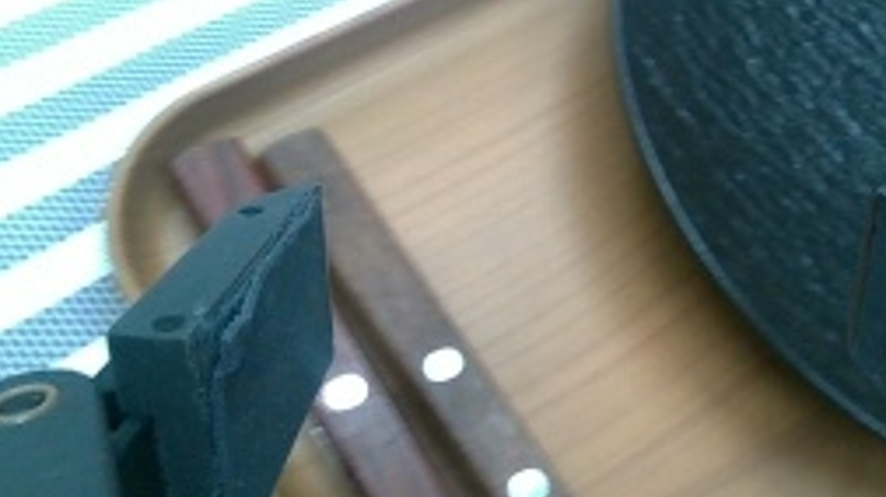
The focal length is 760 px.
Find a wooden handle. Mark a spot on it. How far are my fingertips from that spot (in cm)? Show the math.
Where the fingertips would meet: at (579, 274), depth ≈ 11.4 cm
Wooden handle: at (383, 288), depth ≈ 14.8 cm
Forward = object depth − fingertip depth = 14.8 − 11.4 = 3.4 cm
Right of the fingertips ≈ -3.5 cm
Down from the fingertips ≈ 0.5 cm
Total distance = √(forward² + right² + down²) = √(3.4² + (-3.5)² + 0.5²) = 4.9 cm
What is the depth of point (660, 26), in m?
0.18
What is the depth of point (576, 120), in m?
0.19
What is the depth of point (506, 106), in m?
0.19
